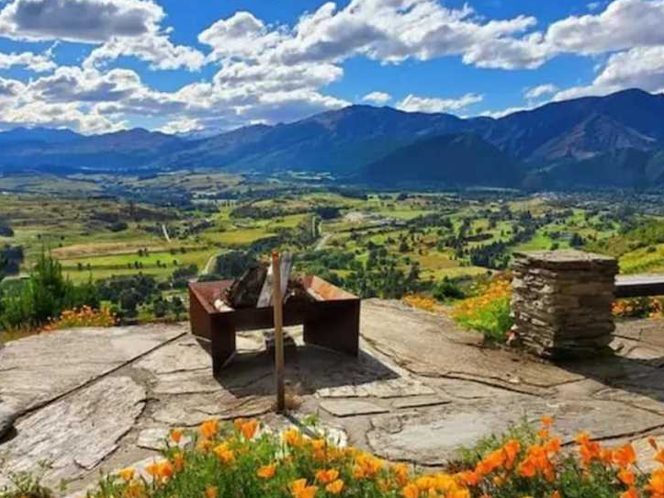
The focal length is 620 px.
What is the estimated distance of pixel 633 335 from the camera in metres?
7.25

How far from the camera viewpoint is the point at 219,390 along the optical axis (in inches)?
214

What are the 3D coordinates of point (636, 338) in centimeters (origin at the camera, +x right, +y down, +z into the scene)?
(352, 104, 713)

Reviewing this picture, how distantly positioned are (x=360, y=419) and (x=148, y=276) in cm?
6255

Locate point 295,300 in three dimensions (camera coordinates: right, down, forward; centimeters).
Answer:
(-37, 52, 618)

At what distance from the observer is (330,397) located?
5.16 metres

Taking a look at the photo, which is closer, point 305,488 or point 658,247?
point 305,488

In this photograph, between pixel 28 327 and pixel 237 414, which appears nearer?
pixel 237 414

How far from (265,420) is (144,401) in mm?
1190

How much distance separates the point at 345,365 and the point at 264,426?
1824 mm

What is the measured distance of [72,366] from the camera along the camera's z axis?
6.28 metres

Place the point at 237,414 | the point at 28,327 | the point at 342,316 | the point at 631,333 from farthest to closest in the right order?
1. the point at 28,327
2. the point at 631,333
3. the point at 342,316
4. the point at 237,414

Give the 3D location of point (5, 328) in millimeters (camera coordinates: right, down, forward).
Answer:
(-4900, 1195, 9238)

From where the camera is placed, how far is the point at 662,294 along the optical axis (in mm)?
7182

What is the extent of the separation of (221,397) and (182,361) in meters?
1.22

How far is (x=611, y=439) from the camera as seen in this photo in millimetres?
4022

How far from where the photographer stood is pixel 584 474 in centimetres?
276

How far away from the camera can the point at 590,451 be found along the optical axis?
2604 millimetres

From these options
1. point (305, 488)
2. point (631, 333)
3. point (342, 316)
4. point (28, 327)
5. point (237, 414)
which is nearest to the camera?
point (305, 488)

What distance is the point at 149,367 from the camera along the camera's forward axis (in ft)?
20.1

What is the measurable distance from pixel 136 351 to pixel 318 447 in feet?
14.7

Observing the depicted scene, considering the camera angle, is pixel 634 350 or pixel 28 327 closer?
pixel 634 350

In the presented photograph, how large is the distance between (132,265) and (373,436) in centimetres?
7155
